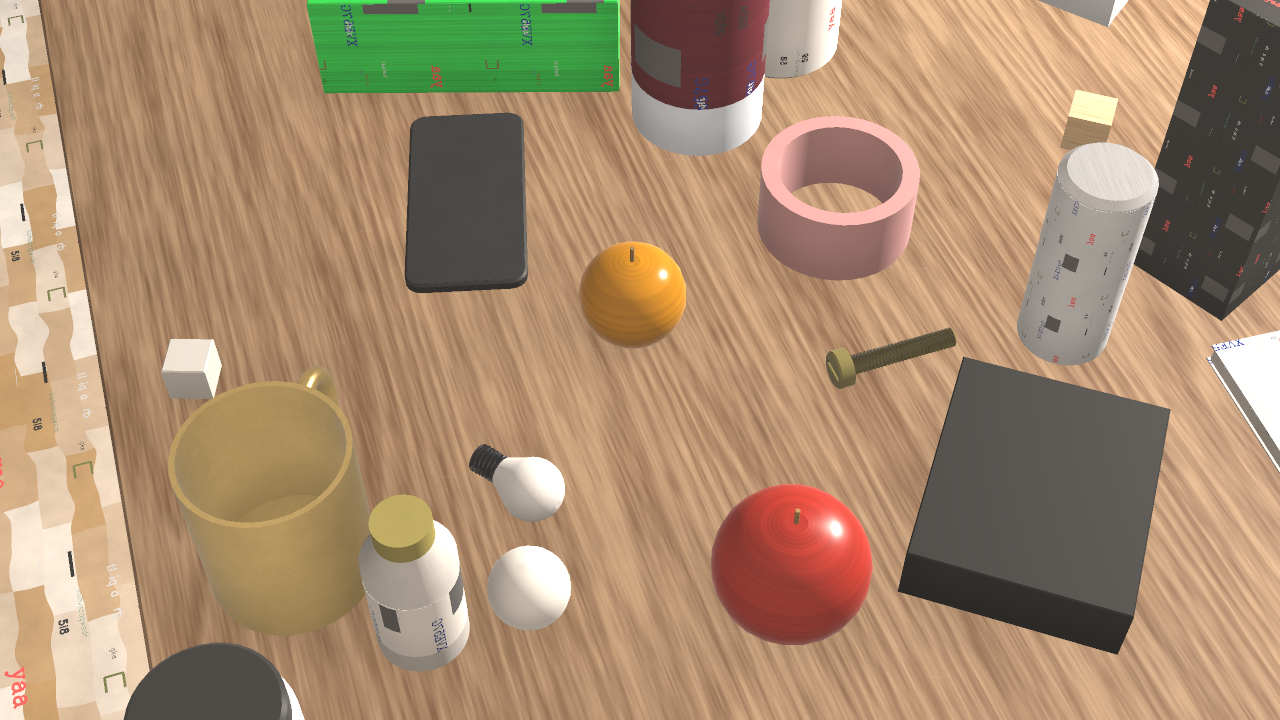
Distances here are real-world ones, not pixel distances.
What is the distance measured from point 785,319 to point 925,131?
0.20 metres

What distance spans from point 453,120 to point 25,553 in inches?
31.12

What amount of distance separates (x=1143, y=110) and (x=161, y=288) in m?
0.65

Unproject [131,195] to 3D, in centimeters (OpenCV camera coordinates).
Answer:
(-32.9, -10.6, 104.1)

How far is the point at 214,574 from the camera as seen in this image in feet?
2.65

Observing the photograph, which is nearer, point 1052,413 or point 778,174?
point 1052,413

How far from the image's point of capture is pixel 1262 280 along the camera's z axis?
3.214ft

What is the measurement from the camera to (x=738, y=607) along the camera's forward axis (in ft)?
2.60

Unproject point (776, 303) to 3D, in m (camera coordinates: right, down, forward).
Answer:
(0.083, -0.034, 0.979)

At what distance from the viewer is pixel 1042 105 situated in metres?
1.09

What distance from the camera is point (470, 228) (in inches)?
39.74

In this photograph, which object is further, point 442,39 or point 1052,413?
point 442,39

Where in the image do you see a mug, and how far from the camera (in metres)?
[271,477], 0.868 metres

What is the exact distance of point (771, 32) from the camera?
3.530 ft

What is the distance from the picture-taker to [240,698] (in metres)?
0.66

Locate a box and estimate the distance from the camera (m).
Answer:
[466, 45], 1.073 m

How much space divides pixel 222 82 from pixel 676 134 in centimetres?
32.1

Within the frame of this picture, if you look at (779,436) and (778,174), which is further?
(778,174)

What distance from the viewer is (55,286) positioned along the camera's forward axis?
1.82 m
